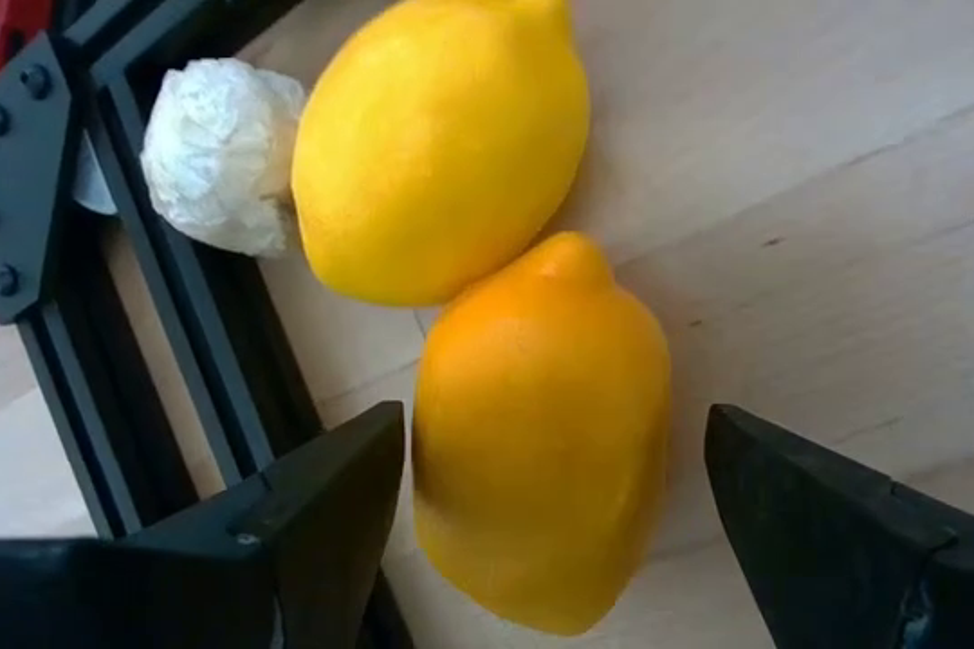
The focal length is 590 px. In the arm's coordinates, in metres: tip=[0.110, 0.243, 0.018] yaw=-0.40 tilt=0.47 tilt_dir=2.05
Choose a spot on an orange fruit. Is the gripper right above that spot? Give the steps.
Orange fruit: pixel (542, 433)
Where the gripper would land: (558, 431)
Offset right in the picture ≈ 0.002 m
Offset up in the picture ≈ 0.004 m
Picture right, in the arm's axes = (cos(yaw), sin(yaw)) = (cos(-0.40), sin(-0.40)) = (0.921, -0.389)
Picture up, in the arm's axes = (-sin(yaw), cos(yaw)) = (0.389, 0.921)
Move = offset right × picture right + offset up × picture up = 0.002 × (0.921, -0.389) + 0.004 × (0.389, 0.921) = (0.003, 0.003) m
Goal = tip + move = (0.110, 0.243) + (0.003, 0.003) = (0.113, 0.246) m
Distance to move = √(0.003² + 0.003²) = 0.004 m
Lined up (within 0.02 m)? 0.004 < 0.02, so yes
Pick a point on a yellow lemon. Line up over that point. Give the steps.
Yellow lemon: pixel (442, 146)
Where the gripper would land: (558, 431)
Offset right in the picture ≈ -0.014 m
Offset up in the picture ≈ 0.051 m
Picture right, in the arm's axes = (cos(yaw), sin(yaw)) = (cos(-0.40), sin(-0.40)) = (0.921, -0.389)
Picture up, in the arm's axes = (-sin(yaw), cos(yaw)) = (0.389, 0.921)
Move = offset right × picture right + offset up × picture up = -0.014 × (0.921, -0.389) + 0.051 × (0.389, 0.921) = (0.007, 0.052) m
Goal = tip + move = (0.110, 0.243) + (0.007, 0.052) = (0.117, 0.295) m
Distance to move = √(0.007² + 0.052²) = 0.052 m
Lined up before moving (within 0.02 m)? 0.052 ≥ 0.02, so no
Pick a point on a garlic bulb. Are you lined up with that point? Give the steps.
Garlic bulb: pixel (219, 154)
Where the gripper would land: (558, 431)
Offset right in the picture ≈ -0.064 m
Offset up in the picture ≈ 0.053 m
Picture right, in the arm's axes = (cos(yaw), sin(yaw)) = (cos(-0.40), sin(-0.40)) = (0.921, -0.389)
Picture up, in the arm's axes = (-sin(yaw), cos(yaw)) = (0.389, 0.921)
Move = offset right × picture right + offset up × picture up = -0.064 × (0.921, -0.389) + 0.053 × (0.389, 0.921) = (-0.038, 0.074) m
Goal = tip + move = (0.110, 0.243) + (-0.038, 0.074) = (0.072, 0.317) m
Distance to move = √((-0.038)² + 0.074²) = 0.083 m
Lined up (within 0.02 m)? 0.083 ≥ 0.02, so no
